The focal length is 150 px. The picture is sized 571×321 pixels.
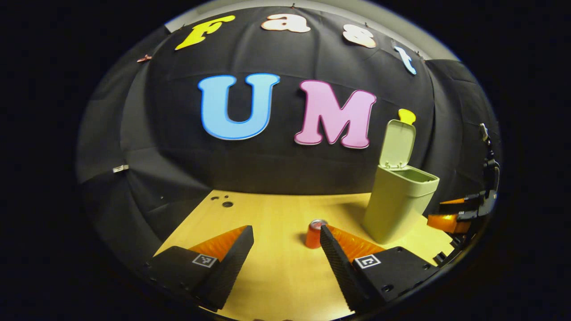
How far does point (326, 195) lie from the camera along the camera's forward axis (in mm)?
746

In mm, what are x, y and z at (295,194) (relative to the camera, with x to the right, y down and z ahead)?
(53, 172, 726)

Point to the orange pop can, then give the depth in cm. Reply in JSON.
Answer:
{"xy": [314, 233], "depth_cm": 34.7}

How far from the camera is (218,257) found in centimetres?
7.9

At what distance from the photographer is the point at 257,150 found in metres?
0.60

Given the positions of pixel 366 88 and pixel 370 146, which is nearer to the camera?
pixel 366 88

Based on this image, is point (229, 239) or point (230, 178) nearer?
point (229, 239)

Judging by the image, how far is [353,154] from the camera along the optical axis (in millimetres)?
614

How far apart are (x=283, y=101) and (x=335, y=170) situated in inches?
16.59

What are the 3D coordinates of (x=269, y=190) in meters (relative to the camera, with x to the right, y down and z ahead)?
(-0.083, 0.145, 0.707)

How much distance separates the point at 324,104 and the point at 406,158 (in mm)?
435

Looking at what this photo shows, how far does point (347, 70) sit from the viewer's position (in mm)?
452

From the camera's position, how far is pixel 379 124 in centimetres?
54.4

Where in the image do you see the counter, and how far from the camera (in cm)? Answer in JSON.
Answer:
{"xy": [267, 214], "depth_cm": 56.9}

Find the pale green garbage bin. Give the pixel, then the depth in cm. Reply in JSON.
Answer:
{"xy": [399, 203], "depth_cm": 29.7}

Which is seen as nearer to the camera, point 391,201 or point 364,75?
point 391,201

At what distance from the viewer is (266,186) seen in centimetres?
69.3

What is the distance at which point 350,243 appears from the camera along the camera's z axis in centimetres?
10.2

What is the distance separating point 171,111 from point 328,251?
78.6 cm

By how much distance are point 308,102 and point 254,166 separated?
15.43 inches
